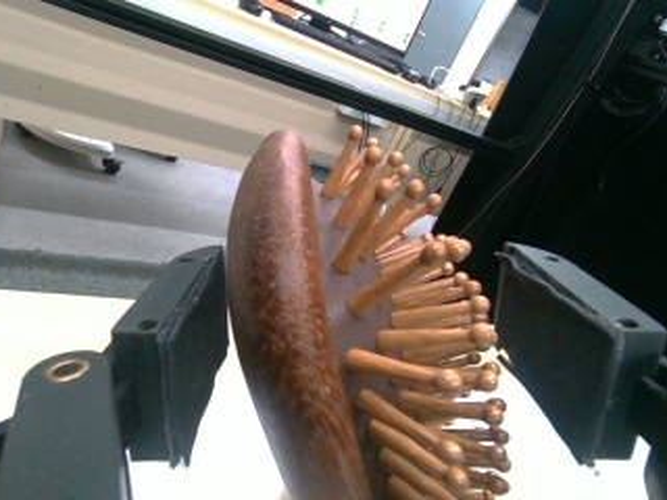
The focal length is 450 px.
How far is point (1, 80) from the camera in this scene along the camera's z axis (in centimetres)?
101.3

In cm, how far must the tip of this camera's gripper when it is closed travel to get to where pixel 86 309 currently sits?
27.9

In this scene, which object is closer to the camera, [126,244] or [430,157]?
[126,244]

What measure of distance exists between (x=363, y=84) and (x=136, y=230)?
84.3 centimetres

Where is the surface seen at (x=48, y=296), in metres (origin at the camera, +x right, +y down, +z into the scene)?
(-0.204, 0.034, 0.316)

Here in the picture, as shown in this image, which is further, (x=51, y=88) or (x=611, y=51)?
(x=611, y=51)

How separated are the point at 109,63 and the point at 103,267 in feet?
1.76

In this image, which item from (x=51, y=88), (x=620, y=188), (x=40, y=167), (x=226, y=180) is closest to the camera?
(x=51, y=88)

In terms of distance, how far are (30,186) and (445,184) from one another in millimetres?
1390

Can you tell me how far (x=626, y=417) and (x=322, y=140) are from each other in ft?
4.54

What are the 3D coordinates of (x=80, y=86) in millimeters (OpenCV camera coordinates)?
(-622, -401, 1081)

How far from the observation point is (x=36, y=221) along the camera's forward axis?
126.4 centimetres

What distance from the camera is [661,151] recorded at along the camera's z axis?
1.19 metres

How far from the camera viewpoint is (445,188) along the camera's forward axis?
165.5 cm

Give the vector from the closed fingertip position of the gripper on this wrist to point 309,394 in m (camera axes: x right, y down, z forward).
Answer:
(-0.008, 0.010, -0.061)

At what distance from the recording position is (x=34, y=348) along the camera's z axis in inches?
10.69

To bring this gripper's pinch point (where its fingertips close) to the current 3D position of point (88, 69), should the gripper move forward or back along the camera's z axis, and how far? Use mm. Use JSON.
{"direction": "forward", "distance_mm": 952}

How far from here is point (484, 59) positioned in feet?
14.03

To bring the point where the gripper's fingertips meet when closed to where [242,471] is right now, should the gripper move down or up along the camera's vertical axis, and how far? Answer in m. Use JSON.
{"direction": "down", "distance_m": 0.117}

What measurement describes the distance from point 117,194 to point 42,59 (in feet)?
1.98

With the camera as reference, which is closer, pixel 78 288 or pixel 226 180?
pixel 78 288

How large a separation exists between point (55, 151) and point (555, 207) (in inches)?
67.72

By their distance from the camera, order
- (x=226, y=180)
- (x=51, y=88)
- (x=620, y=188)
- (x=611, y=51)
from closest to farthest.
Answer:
1. (x=51, y=88)
2. (x=611, y=51)
3. (x=620, y=188)
4. (x=226, y=180)

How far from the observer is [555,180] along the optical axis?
1.32 meters

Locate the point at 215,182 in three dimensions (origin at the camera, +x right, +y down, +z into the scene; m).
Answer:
(-0.514, -0.294, 1.953)

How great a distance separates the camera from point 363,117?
139.0 centimetres

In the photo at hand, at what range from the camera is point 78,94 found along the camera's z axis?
3.579 ft
